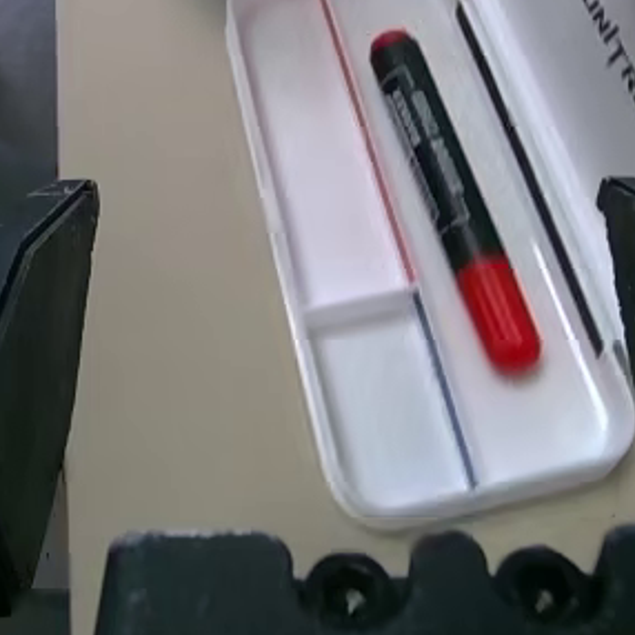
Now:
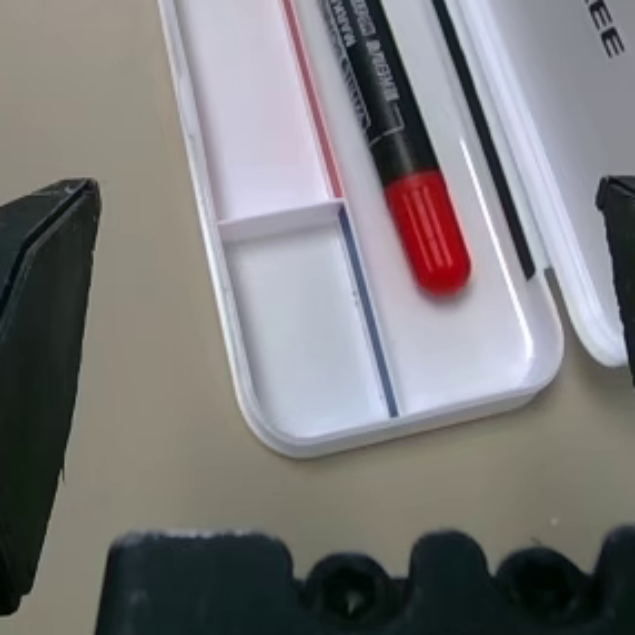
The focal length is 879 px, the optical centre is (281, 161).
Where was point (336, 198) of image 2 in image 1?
[410, 284]
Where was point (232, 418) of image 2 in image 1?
[319, 492]
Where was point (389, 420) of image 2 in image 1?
[469, 492]
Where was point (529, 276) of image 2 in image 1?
[599, 353]
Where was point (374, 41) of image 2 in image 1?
[438, 139]
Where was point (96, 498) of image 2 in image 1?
hidden
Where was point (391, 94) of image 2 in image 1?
[456, 186]
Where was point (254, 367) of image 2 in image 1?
[339, 444]
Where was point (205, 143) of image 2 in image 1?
[288, 238]
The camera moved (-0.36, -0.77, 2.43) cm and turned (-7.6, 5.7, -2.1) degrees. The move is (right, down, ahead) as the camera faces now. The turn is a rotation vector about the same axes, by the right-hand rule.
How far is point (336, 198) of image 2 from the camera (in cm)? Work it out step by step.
Match in image 1: (410, 284)
Lens distortion: small
With the camera's turn undone = (410, 284) rotated by (7.6, -5.7, 2.1) degrees = (318, 169)
Shift in y = 169 − 198 = -29 px
Pixels from centre = 169 − 161 = 8 px
Depth = (focal length × move down − pixels from centre × move ahead) ÷ shift = (879 × (-0.77) − 8 × 2.43) ÷ (-29) = (-676.83 − 19.44) ÷ (-29) = -696.27 ÷ (-29) = 24.0 cm
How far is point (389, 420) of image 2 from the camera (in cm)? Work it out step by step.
Match in image 1: (469, 492)
Lens distortion: small
With the camera's turn undone = (469, 492) rotated by (7.6, -5.7, 2.1) degrees = (364, 365)
Shift in y = 365 − 420 = -55 px
Pixels from centre = 365 − 161 = 204 px
Depth = (focal length × move down − pixels from centre × move ahead) ÷ shift = (879 × (-0.77) − 204 × 2.43) ÷ (-55) = (-676.83 − 495.72) ÷ (-55) = -1172.55 ÷ (-55) = 21.3 cm
